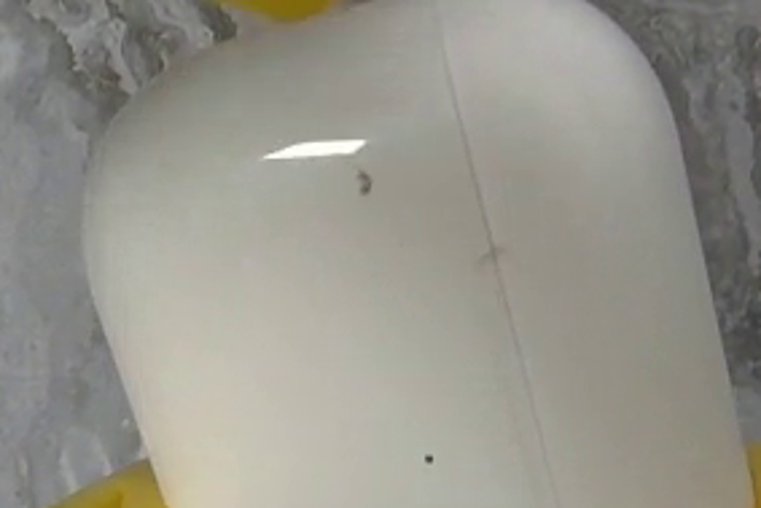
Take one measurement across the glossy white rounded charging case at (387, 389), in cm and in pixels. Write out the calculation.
True size ≈ 4.0 cm
Opposite edges: (150, 449), (711, 309)
Apparent size = √((711 − 150)² + (449 − 309)²) = 578 px
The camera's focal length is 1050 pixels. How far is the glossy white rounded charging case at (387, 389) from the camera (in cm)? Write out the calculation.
Distance from the camera = focal length × true size / apparent size = 1050 × 4.0 / 578 = 7.3 cm
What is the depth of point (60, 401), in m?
0.32
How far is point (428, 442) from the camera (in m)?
0.07
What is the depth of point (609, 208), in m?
0.07
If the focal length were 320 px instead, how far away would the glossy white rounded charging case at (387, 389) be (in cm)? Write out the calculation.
Distance from the camera = focal length × true size / apparent size = 320 × 4.0 / 578 = 2.2 cm
